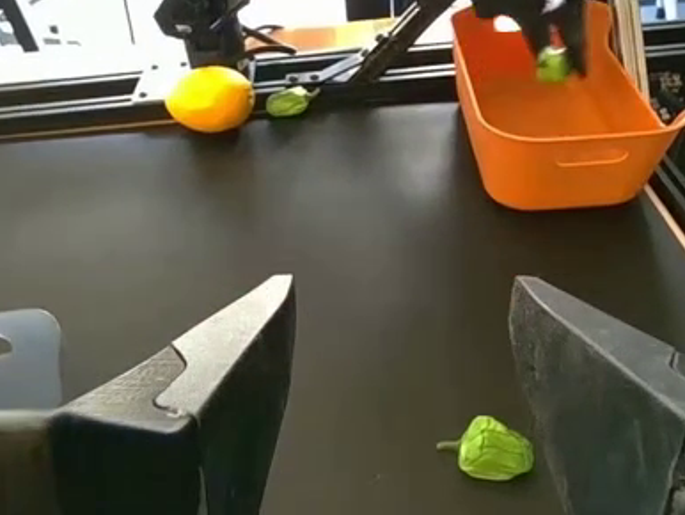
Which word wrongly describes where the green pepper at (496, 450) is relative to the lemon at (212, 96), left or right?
Left
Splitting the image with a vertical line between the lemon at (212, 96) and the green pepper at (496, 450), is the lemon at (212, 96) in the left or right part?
Left
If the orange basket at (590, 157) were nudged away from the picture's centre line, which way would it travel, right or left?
Right
